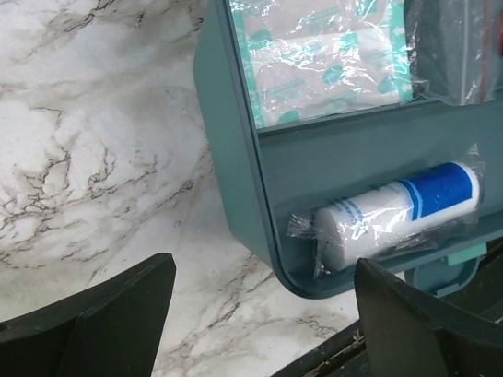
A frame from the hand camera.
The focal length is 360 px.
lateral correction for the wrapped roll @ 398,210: right
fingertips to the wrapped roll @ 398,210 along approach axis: 0.031 m
